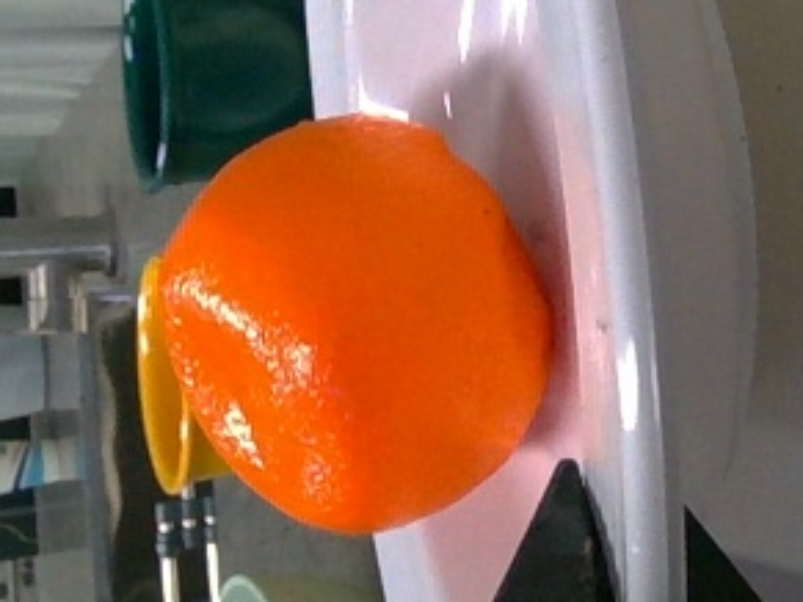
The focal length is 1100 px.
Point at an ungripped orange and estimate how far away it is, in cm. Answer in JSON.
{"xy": [357, 313], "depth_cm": 14.2}
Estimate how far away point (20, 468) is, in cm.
133.4
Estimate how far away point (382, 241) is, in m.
0.146
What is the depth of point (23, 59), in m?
0.827
